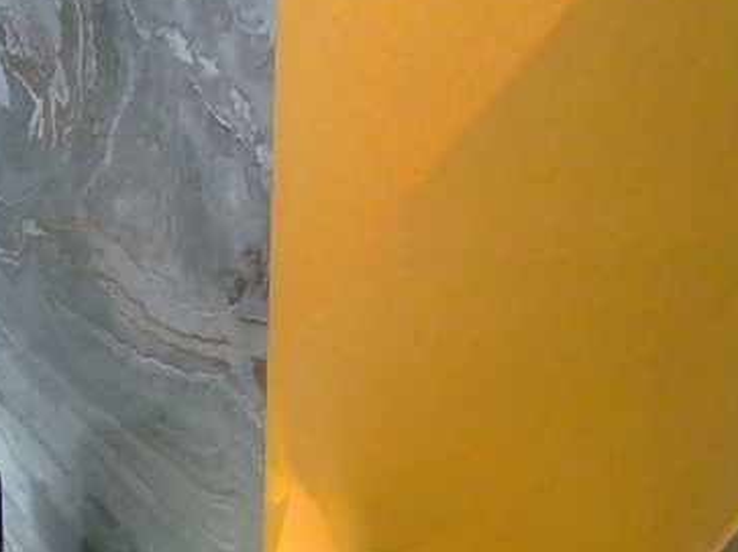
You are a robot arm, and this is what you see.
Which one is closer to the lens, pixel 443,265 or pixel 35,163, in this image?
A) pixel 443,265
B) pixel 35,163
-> A
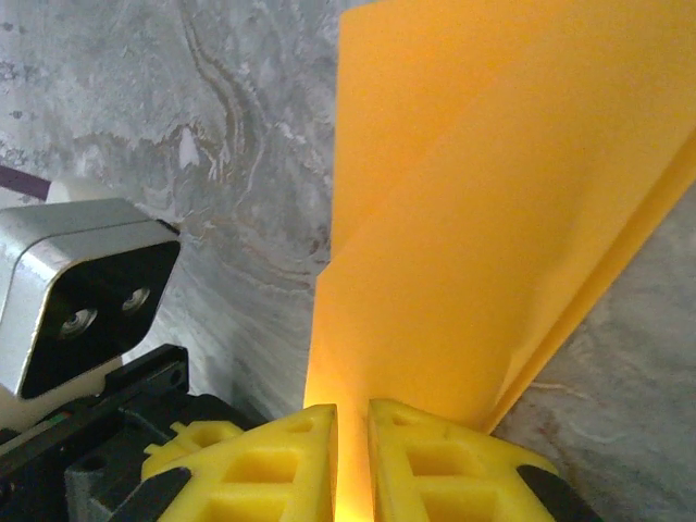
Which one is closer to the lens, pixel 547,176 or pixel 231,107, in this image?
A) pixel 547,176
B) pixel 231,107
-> A
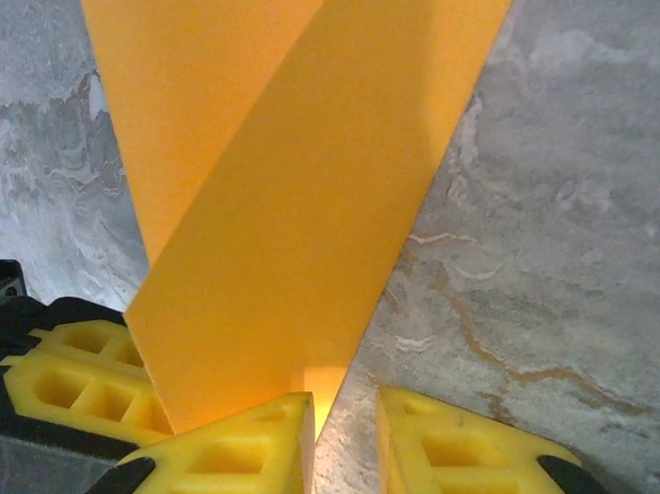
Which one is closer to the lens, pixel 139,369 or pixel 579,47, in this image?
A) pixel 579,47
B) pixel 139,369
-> A
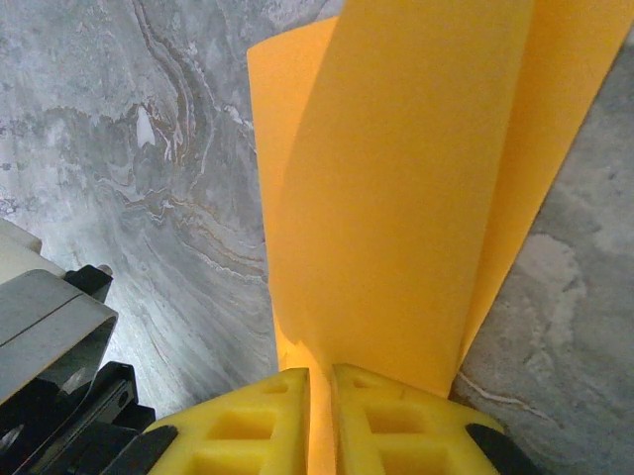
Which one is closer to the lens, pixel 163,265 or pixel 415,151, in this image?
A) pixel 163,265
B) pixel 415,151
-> B
